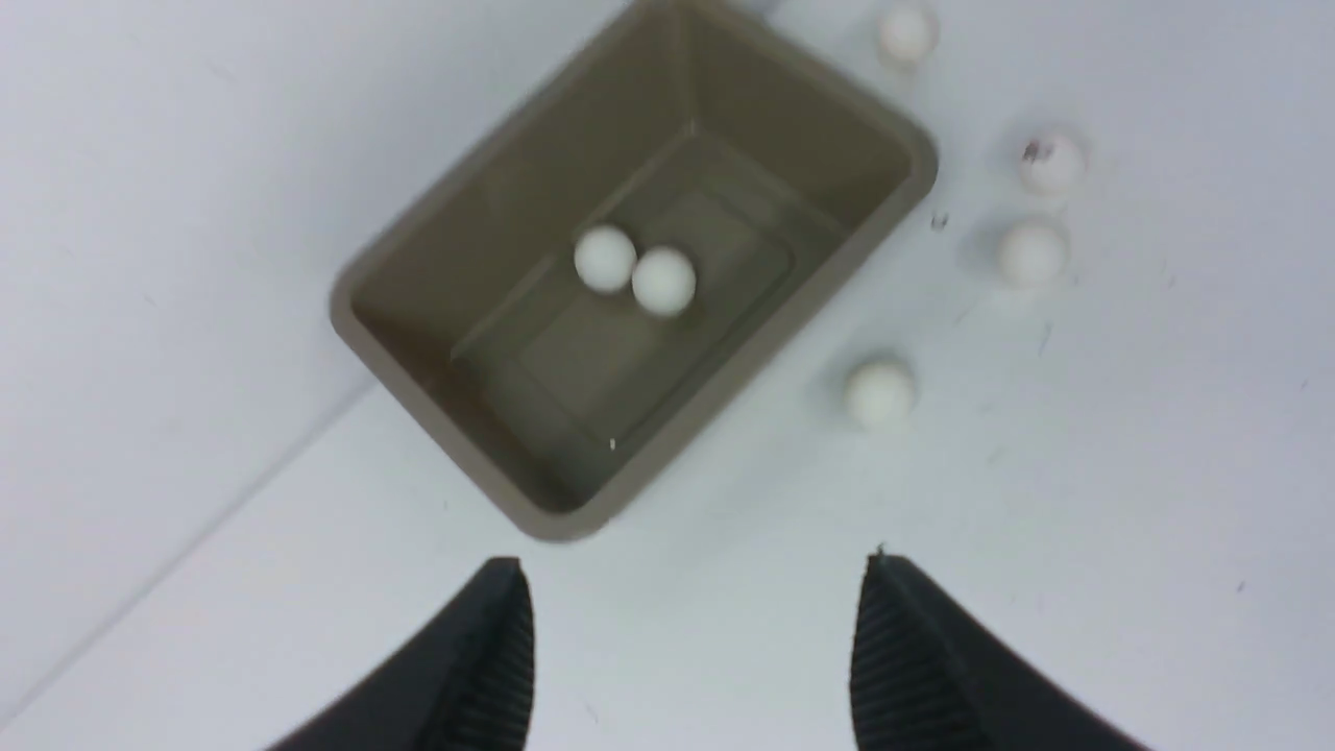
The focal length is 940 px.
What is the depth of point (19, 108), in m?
0.378
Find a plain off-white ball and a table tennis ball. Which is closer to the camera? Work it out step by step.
Plain off-white ball: pixel (878, 389), depth ≈ 51.9 cm
Table tennis ball: pixel (664, 274), depth ≈ 57.3 cm
Compare the depths: 51.9 < 57.3
Closer: plain off-white ball
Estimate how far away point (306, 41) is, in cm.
45.0
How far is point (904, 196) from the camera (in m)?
0.500
